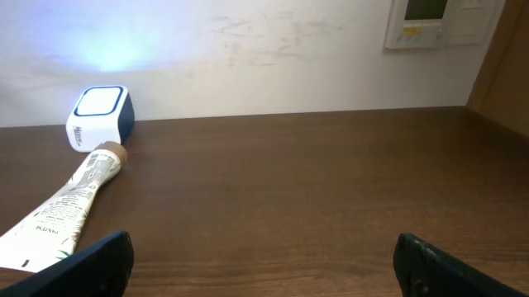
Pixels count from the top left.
the white tube at <39, 242> axial distance ahead of gripper = 14.1cm
the white tube at <39, 242> side relative to gripper (left/right) = left
